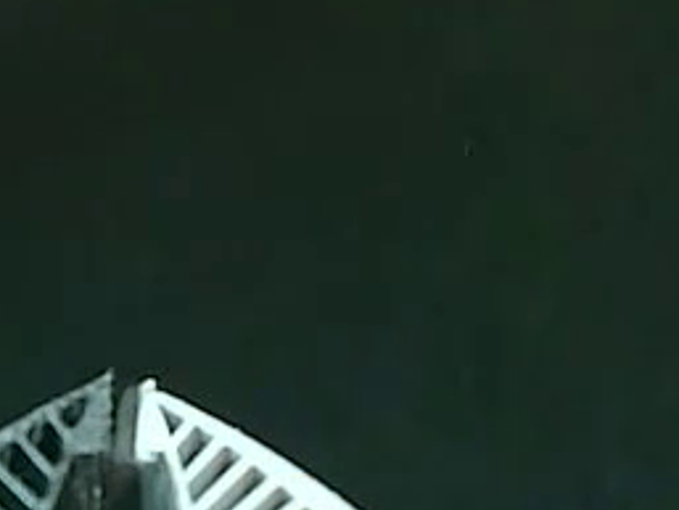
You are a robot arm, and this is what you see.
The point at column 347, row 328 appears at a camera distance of 35.1 cm.
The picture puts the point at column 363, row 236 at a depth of 36.5 cm.
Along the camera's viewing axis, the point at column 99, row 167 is 40.0 cm out.
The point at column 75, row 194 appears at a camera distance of 39.7 cm.
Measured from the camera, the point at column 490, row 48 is 38.9 cm away.
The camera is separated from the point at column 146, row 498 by 12.8 cm.
